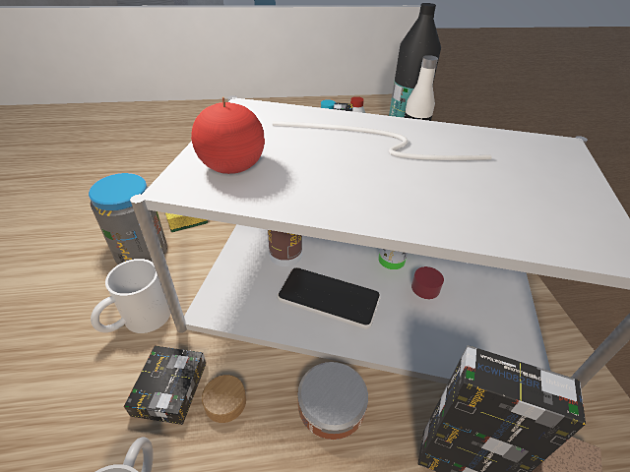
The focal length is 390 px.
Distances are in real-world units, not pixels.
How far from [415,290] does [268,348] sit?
0.242m

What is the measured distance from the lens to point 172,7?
1007mm

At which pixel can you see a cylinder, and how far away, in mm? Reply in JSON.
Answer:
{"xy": [223, 398], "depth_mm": 476}

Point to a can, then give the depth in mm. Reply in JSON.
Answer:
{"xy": [332, 400], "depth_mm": 464}

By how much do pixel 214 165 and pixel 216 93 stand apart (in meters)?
0.839

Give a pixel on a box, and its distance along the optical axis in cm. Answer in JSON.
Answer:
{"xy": [500, 416], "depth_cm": 33.2}

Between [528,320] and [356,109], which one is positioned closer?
[528,320]

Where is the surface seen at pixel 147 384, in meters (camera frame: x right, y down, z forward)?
(-0.205, 0.182, 0.480)

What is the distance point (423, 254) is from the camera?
15.05 inches

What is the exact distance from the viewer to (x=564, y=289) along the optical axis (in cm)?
167.2

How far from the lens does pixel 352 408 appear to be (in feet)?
1.502

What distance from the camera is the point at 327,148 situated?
1.658ft

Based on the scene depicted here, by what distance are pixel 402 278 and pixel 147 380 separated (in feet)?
1.301

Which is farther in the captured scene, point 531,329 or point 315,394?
point 531,329

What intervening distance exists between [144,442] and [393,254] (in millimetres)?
419

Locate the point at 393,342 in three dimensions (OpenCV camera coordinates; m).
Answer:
(0.109, 0.149, 0.550)

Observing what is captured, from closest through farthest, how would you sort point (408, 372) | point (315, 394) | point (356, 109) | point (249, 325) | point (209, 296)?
point (315, 394) → point (408, 372) → point (249, 325) → point (209, 296) → point (356, 109)

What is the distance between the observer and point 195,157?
1.578 feet

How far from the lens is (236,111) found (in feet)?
1.361

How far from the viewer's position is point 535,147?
521 millimetres
